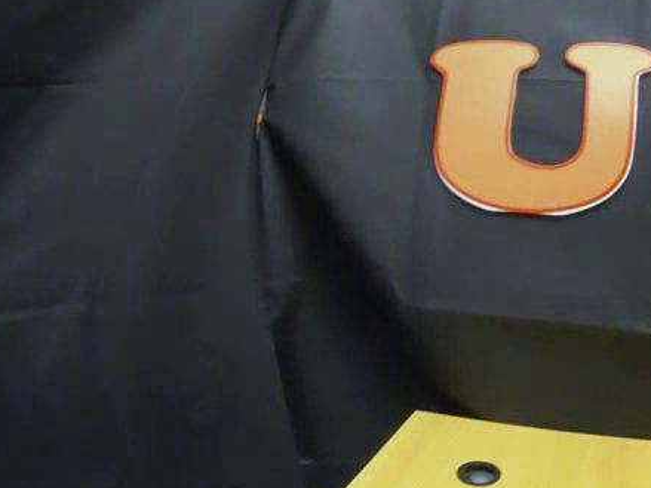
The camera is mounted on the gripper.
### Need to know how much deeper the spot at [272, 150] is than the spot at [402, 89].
With the spot at [402, 89] set to zero depth, the spot at [272, 150] sits at 0.095 meters.

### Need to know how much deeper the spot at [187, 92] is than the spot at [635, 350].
With the spot at [635, 350] set to zero depth, the spot at [187, 92] sits at 0.185 meters.

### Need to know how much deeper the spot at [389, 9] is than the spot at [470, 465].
With the spot at [470, 465] set to zero depth, the spot at [389, 9] sits at 0.124 meters.

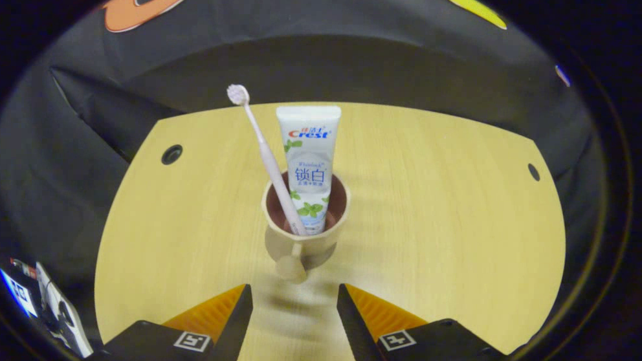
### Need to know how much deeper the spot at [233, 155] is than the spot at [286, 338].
With the spot at [286, 338] set to zero depth, the spot at [233, 155] sits at 0.184 meters.

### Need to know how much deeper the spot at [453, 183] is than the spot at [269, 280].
With the spot at [269, 280] set to zero depth, the spot at [453, 183] sits at 0.093 meters.

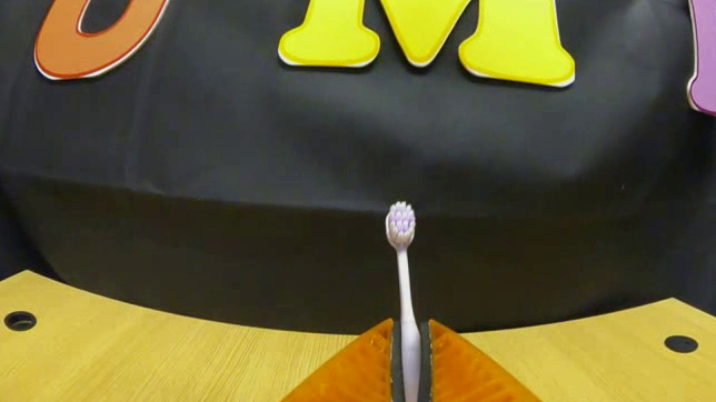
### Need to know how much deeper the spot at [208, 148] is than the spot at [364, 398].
With the spot at [364, 398] set to zero depth, the spot at [208, 148] sits at 0.264 meters.

